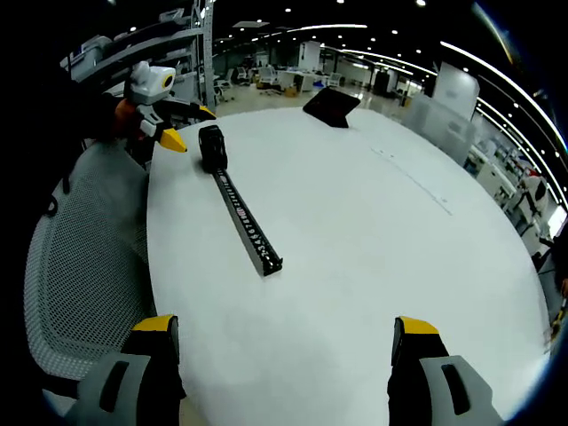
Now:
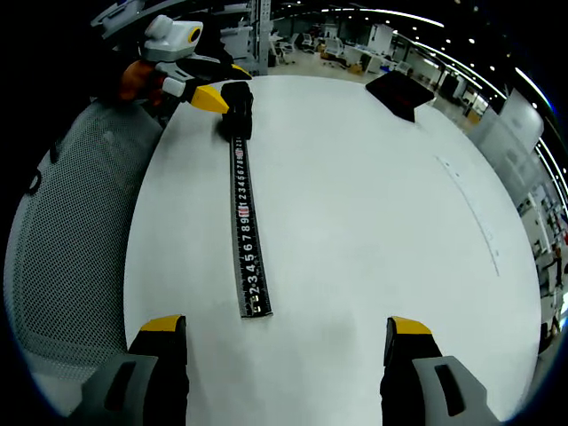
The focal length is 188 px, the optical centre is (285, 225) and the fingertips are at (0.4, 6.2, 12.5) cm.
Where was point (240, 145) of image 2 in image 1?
[222, 174]
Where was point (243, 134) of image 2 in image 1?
[222, 166]
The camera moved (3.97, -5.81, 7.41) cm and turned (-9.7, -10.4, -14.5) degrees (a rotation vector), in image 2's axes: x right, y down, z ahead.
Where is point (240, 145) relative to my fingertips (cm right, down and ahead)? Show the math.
In image 1: (222, 174)
Lens distortion: small
Corrected for the turn = (222, 174) rotated by (9.7, 10.4, 14.5) degrees = (274, 130)
Disparity in x = 274 - 240 = 34 px
Pixels from centre = 274 - 285 = -11 px
Depth = (focal length * move right - pixels from centre * move ahead) / disparity = (188 * 3.97 - (-11) * 7.41) / 34 = (746.36 - (-81.51)) / 34 = 827.87 / 34 = 24.3 cm
Right of the camera ~ -6.4 cm
Down from the camera ~ -11.3 cm
Offset = (right, down, depth) - fingertips = (-6.4, -11.3, 24.3) - (0.4, 6.2, 12.5) = (-6.8, -17.5, 11.8) cm
Between the fingers? no
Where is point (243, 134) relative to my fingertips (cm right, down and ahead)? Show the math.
In image 1: (222, 166)
Lens distortion: small
Corrected for the turn = (222, 166) rotated by (9.7, 10.4, 14.5) degrees = (276, 121)
Disparity in x = 276 - 243 = 33 px
Pixels from centre = 276 - 285 = -9 px
Depth = (focal length * move right - pixels from centre * move ahead) / disparity = (188 * 3.97 - (-9) * 7.41) / 33 = (746.36 - (-66.69)) / 33 = 813.05 / 33 = 24.6 cm
Right of the camera ~ -6.1 cm
Down from the camera ~ -13.3 cm
Offset = (right, down, depth) - fingertips = (-6.1, -13.3, 24.6) - (0.4, 6.2, 12.5) = (-6.5, -19.5, 12.1) cm
Between the fingers? no
